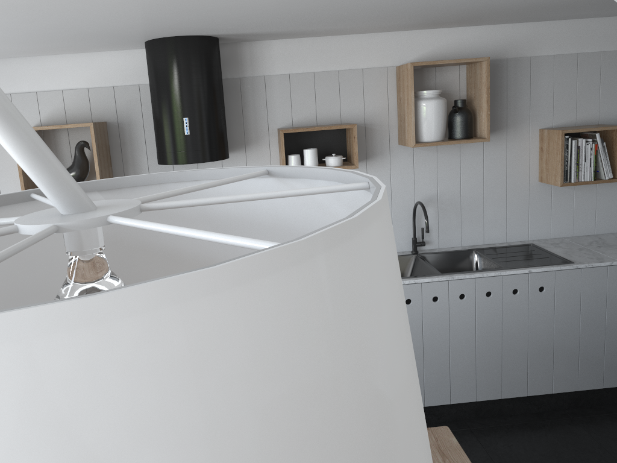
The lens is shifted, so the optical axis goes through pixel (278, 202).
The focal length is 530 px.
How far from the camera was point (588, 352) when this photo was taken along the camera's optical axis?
309cm

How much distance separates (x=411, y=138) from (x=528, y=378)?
1557mm

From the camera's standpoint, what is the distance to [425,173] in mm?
3433

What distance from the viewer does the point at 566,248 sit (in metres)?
3.32

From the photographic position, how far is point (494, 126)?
11.2 feet

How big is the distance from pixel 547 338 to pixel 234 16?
247 cm

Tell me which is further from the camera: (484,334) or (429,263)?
(429,263)

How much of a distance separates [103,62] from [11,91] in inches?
23.0

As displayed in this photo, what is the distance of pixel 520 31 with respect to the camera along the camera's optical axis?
3.33 m

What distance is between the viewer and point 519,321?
9.94ft

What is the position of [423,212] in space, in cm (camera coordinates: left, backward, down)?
(-95, -348, 6)

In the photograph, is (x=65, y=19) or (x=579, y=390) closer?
(x=65, y=19)

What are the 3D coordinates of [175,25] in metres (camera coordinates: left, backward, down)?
(0.48, -2.47, -0.82)

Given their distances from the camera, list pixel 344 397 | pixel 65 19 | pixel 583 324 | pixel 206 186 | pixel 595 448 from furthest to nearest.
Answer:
pixel 583 324 → pixel 595 448 → pixel 65 19 → pixel 206 186 → pixel 344 397

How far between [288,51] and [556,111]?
176 cm

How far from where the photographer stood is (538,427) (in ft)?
9.88

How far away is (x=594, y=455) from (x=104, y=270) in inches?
127

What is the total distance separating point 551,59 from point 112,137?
110 inches

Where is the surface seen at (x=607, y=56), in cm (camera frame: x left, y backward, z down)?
(-209, -338, -93)

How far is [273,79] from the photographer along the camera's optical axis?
3.27 meters

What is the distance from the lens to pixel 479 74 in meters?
3.16

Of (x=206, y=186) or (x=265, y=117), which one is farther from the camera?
(x=265, y=117)

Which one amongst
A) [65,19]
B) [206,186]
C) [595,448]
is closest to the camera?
[206,186]
